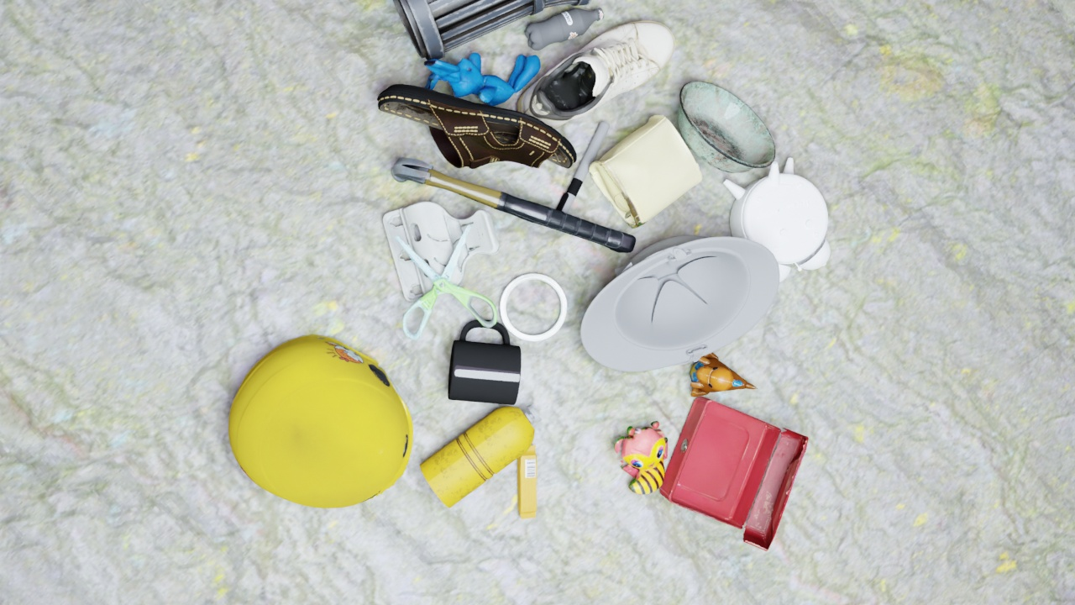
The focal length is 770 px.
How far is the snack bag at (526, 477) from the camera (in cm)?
104.9
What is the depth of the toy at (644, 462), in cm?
106.0
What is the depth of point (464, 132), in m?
0.958
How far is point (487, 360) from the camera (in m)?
0.980
